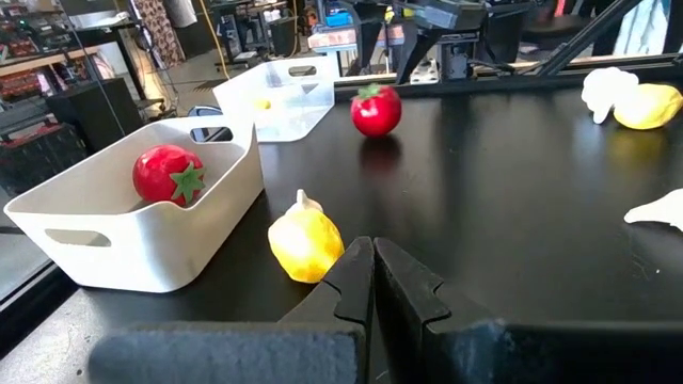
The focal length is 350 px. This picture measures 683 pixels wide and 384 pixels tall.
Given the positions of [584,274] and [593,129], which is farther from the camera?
[593,129]

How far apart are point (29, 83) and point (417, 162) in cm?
393.3

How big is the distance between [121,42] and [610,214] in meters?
4.280

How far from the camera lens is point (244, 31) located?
484.5 cm

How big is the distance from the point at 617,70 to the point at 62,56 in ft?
13.002

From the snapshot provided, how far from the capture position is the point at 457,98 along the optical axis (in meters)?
0.573

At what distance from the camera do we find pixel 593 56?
599mm

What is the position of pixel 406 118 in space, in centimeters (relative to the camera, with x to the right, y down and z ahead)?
(9.4, -11.6, 52.3)

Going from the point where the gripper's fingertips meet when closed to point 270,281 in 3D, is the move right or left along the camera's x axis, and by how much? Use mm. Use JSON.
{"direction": "left", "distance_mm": 67}

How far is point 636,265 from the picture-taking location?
0.235 meters

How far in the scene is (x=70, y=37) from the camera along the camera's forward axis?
10.273ft

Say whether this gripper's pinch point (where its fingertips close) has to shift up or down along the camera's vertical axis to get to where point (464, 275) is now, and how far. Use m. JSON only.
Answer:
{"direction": "down", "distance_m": 0.039}

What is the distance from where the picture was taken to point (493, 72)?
1.990 feet

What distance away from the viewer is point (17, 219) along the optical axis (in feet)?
0.830

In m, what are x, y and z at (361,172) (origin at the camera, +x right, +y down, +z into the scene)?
(0.020, -0.027, 0.400)

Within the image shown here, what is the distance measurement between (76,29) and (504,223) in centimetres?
409.5

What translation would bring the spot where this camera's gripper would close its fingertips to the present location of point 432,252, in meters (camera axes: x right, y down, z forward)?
(0.060, 0.026, 0.164)

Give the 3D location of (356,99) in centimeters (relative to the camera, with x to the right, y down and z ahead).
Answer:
(1.8, -12.7, 46.0)

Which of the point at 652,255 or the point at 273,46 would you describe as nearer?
the point at 652,255

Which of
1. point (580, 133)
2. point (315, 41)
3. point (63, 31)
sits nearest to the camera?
point (580, 133)

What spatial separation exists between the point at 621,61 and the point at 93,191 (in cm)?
77.3

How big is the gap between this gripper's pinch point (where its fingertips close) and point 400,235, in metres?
0.190

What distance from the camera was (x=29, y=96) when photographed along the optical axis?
117.96 inches

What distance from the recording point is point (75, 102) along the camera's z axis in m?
2.654

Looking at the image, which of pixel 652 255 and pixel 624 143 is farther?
pixel 624 143

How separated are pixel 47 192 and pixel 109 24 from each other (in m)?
3.990

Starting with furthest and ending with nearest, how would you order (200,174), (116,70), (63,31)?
(116,70)
(63,31)
(200,174)
